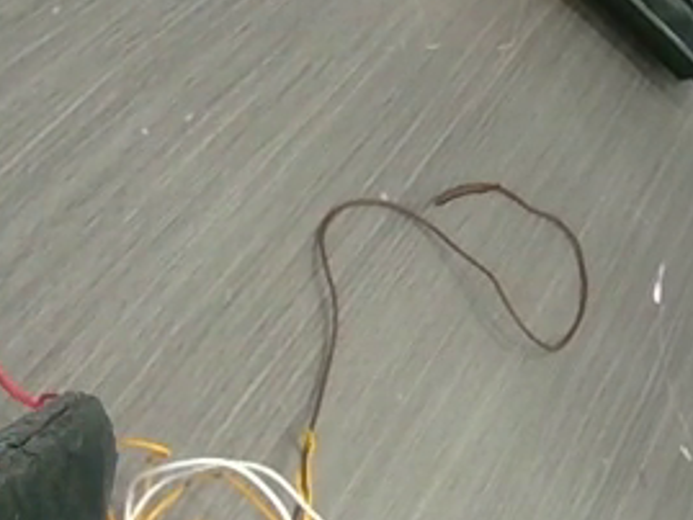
### Which is nearer in depth, the spot at <96, 91> or the spot at <573, 284>?
The spot at <96, 91> is nearer.

### How far off is the spot at <573, 284> from the spot at <439, 263>?
They're about 7.9 cm apart.

### How much distance lies between the spot at <686, 99> and the spot at <96, 91>, point to point?
About 35.6 cm.

### Estimate how far the spot at <282, 341> lies from the spot at <495, 68> in the physical scene.
roughly 20.5 cm

### Say whether the spot at <439, 263> is located less than 27 cm from the camera that shot this. Answer yes or no.
No

